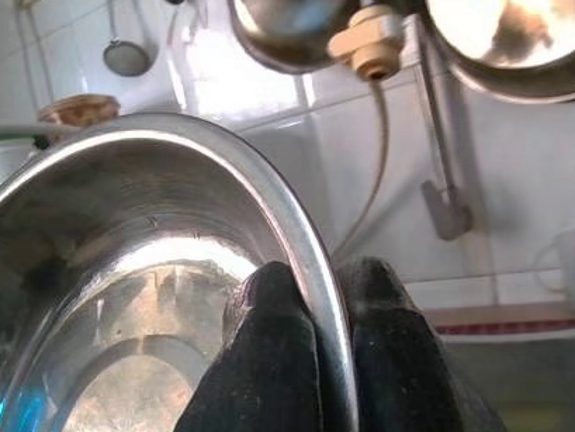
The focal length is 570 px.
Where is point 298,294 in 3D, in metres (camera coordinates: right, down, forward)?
(0.002, 0.012, 0.083)

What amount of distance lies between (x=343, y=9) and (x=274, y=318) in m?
0.549

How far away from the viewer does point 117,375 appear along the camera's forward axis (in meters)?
0.158

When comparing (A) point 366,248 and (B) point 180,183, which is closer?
(B) point 180,183

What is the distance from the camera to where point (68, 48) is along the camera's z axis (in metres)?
0.893

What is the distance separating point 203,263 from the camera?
152mm

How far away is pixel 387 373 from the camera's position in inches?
2.60

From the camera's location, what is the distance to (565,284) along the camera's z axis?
0.569 m

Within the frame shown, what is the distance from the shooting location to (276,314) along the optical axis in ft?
0.243

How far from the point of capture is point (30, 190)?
0.504 ft

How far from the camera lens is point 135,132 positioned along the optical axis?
0.132 metres

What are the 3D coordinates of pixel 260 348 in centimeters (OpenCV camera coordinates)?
(-0.3, 1.6, 6.7)

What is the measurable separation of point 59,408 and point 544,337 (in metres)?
0.498

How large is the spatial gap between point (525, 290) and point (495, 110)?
202 millimetres

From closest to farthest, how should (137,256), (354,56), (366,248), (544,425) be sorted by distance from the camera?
(137,256)
(354,56)
(544,425)
(366,248)

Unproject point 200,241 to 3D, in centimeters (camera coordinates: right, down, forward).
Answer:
(-2.4, 0.7, 15.3)

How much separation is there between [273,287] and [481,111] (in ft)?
1.953

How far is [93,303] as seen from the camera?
0.564 feet

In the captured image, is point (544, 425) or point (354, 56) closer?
point (354, 56)

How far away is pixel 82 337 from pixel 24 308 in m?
0.021

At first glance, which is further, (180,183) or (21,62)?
(21,62)

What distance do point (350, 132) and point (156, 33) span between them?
1.054 ft

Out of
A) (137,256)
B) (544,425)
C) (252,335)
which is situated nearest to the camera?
(252,335)
